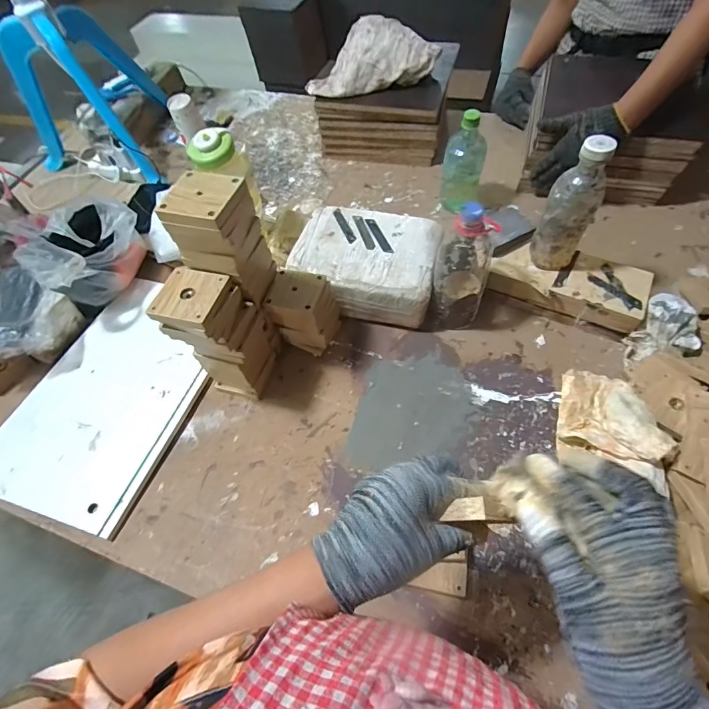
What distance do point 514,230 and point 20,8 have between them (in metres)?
1.068

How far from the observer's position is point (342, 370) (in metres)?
0.686

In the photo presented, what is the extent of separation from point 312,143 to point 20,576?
161.0 centimetres

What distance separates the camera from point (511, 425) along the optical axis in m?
0.621

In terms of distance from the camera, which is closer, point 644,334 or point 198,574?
point 198,574

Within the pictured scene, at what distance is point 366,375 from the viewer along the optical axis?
680mm

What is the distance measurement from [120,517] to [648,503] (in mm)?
621

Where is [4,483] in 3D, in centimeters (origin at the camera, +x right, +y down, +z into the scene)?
(-53.1, 19.5, 58.3)

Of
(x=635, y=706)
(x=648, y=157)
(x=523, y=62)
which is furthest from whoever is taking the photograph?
(x=523, y=62)

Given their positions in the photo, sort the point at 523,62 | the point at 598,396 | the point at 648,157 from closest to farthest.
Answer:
the point at 598,396, the point at 648,157, the point at 523,62

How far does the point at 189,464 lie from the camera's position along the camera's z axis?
600 mm

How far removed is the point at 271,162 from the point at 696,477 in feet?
3.472

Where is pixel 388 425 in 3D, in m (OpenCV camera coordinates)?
(0.055, 0.116, 0.629)

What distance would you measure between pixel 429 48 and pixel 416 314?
606 millimetres

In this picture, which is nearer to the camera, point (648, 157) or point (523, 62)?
point (648, 157)

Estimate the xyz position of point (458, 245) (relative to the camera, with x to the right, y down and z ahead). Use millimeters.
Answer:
(156, -163, 576)

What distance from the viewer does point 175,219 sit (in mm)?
444

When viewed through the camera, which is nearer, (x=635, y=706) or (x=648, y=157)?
(x=635, y=706)

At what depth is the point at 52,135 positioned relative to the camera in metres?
0.993

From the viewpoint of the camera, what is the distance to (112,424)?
0.632 metres

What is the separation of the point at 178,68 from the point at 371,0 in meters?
1.376

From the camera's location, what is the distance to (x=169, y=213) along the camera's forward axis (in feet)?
1.455

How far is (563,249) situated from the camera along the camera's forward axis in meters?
0.635
